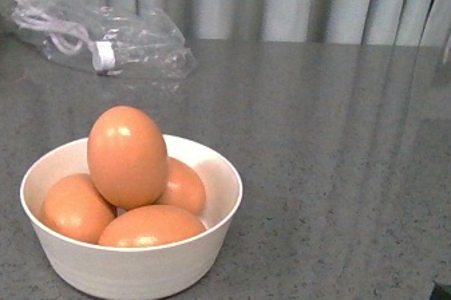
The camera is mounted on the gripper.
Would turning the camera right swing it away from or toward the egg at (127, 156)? away from
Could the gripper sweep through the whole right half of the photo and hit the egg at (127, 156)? no
